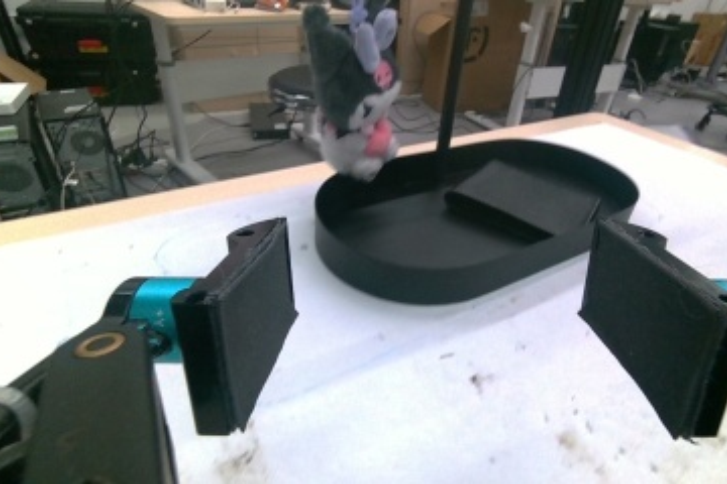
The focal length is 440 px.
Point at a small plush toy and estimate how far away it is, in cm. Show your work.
Location: (354, 65)
Edges: (316, 93), (398, 88)
Size in pixels = √((398 - 316)² + (93 - 88)²) = 82 px
Physical size ≈ 6.0 cm
Distance from the camera = focal length × physical size / size in pixels = 440 × 6.0 / 82 = 32.2 cm
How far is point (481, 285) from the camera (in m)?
0.282
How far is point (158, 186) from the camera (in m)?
1.609
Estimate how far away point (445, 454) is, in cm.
19.6
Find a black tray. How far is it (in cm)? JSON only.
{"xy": [473, 214], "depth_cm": 36.7}
